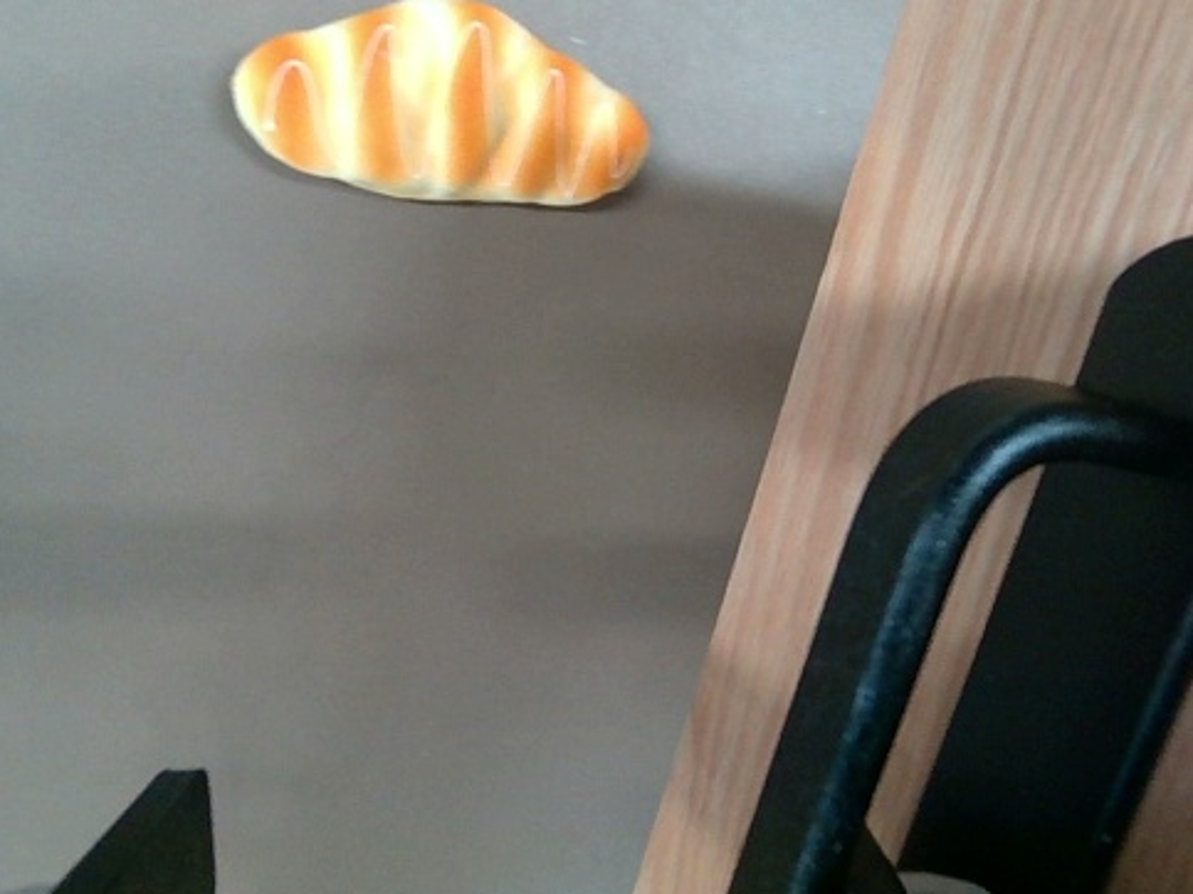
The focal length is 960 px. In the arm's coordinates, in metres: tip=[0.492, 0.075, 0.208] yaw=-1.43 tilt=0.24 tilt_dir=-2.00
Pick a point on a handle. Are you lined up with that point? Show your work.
Handle: at (922, 564)
Where the gripper would land: (410, 417)
Offset right in the image ≈ 0.041 m
Offset up in the image ≈ 0.053 m (as if seen from straight overhead; perspective puts the point's pixel below the landing spot)
Image right, in the arm's axes = (cos(yaw), sin(yaw)) = (cos(-1.43), sin(-1.43)) = (0.140, -0.990)
Image up, in the arm's axes = (-sin(yaw), cos(yaw)) = (0.990, 0.140)
Move = offset right · image right + offset up · image up = 0.041 · (0.140, -0.990) + 0.053 · (0.990, 0.140) = (0.058, -0.033) m
Goal = tip + move = (0.492, 0.075) + (0.058, -0.033) = (0.550, 0.042) m
Length of the move = √(0.058² + (-0.033)²) = 0.067 m
Lined up (within 0.02 m)? 0.067 ≥ 0.02, so no
